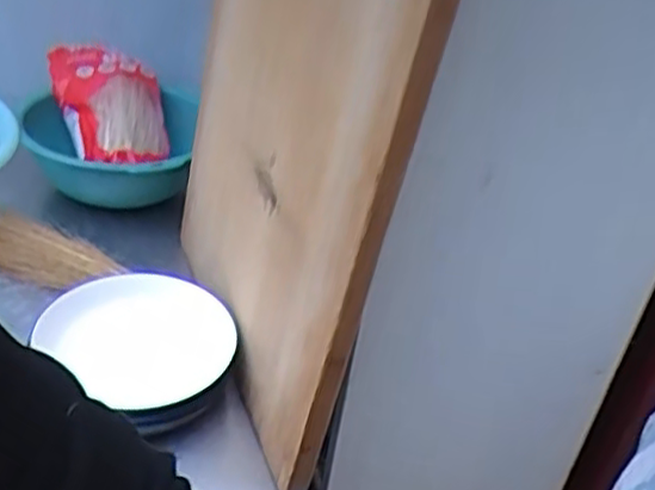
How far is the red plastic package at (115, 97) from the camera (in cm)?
114.6
